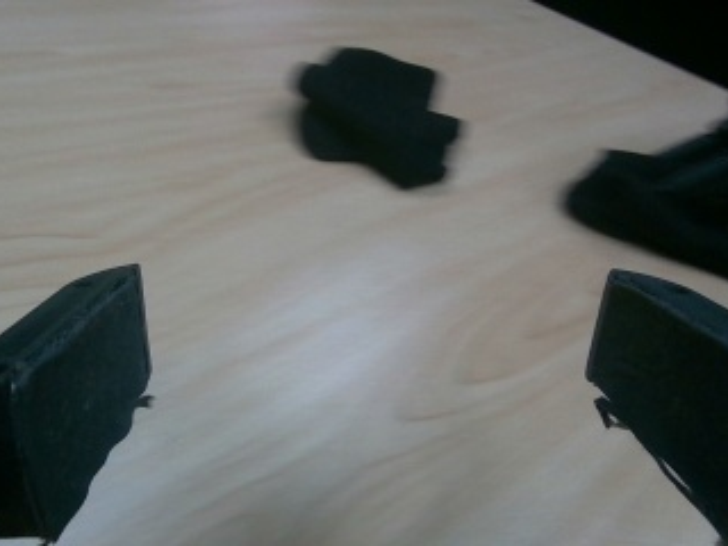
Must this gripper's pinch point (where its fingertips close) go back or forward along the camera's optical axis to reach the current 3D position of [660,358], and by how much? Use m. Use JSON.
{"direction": "back", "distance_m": 0.034}

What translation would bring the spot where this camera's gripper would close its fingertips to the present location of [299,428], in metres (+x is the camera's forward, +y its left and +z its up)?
(0.029, 0.019, -0.038)

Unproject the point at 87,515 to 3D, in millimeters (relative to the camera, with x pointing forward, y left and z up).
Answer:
(113, 66, -58)

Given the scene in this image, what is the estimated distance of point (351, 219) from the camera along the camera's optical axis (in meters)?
0.221

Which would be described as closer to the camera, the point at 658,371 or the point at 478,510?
the point at 658,371

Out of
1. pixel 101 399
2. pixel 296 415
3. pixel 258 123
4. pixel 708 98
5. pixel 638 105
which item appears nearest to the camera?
pixel 101 399

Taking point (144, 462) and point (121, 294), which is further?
point (144, 462)

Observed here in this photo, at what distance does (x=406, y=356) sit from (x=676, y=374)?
0.332ft

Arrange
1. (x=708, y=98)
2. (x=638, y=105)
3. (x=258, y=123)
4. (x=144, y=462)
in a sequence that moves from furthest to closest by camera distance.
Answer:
(x=708, y=98)
(x=638, y=105)
(x=258, y=123)
(x=144, y=462)

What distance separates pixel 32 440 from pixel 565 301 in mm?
201

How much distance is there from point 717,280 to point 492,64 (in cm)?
25.3

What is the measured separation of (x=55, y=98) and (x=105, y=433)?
0.227 metres

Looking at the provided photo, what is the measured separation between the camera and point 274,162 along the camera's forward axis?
0.786ft

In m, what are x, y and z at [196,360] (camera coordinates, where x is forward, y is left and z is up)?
(0.150, 0.052, -0.027)

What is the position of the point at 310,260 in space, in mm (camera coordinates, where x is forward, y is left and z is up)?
(195, 22, 5)

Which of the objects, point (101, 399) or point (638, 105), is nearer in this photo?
point (101, 399)

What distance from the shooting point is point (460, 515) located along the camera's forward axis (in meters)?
0.137

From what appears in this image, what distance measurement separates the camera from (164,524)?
0.116 m

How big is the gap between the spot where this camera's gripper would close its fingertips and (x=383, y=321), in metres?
0.069

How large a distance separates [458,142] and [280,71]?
0.123 meters

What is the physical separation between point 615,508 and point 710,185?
0.168 meters

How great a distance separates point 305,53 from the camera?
0.349m

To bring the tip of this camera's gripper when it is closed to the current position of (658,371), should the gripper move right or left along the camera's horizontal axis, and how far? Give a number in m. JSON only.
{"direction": "right", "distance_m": 0.046}

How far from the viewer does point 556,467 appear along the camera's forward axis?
15.6cm

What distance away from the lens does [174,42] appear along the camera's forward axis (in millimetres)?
315

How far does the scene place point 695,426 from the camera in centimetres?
7.4

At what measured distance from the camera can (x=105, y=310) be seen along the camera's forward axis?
0.075m
